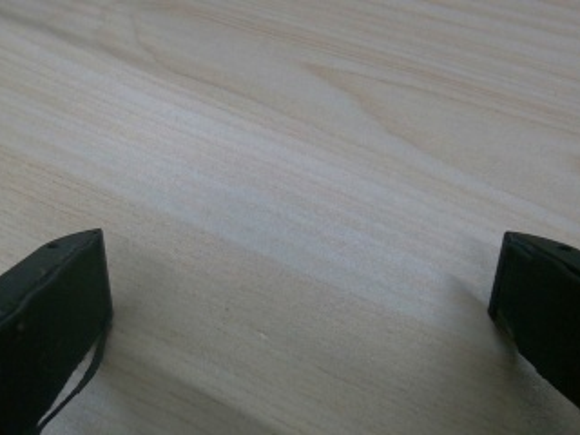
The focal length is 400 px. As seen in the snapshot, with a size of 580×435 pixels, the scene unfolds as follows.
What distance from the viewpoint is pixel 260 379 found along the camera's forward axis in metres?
0.091

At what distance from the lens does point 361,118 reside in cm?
12.7

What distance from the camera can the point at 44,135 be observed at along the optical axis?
11.9 centimetres

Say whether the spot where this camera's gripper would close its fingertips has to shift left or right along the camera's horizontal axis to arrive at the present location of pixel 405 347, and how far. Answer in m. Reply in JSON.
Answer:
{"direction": "right", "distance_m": 0.026}

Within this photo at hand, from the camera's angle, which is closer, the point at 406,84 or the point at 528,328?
the point at 528,328

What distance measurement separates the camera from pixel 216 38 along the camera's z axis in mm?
141

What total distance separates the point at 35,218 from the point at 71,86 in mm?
50

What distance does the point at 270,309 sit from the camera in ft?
0.324

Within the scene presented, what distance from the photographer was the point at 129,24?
143mm

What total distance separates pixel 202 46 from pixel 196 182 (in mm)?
57

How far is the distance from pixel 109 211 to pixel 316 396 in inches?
2.89

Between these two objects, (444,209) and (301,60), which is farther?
(301,60)

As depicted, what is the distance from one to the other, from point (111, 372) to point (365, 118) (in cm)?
10.2

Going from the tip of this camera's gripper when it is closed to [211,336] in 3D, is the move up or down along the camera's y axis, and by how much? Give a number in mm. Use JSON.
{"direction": "down", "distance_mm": 23}

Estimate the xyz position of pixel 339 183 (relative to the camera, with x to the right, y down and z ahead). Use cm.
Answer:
(1.4, -1.0, 11.6)

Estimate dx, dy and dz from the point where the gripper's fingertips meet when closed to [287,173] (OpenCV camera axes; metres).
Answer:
(-0.002, -0.020, 0.004)

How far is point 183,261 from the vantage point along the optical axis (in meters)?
0.103

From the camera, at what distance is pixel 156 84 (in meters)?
0.130

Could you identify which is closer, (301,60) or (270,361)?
(270,361)

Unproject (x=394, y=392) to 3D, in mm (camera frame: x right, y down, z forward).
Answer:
(24, 40, 92)

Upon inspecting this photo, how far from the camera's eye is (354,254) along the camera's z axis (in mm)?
106

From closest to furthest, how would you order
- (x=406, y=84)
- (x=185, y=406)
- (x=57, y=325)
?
1. (x=57, y=325)
2. (x=185, y=406)
3. (x=406, y=84)

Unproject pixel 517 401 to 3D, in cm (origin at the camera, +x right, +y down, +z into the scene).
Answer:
(5.2, 4.2, 9.3)

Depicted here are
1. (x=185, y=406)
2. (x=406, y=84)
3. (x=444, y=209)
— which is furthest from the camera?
(x=406, y=84)

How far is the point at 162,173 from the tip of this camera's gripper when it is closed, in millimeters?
44

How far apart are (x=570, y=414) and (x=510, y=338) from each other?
0.019 m

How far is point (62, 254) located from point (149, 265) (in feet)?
0.119
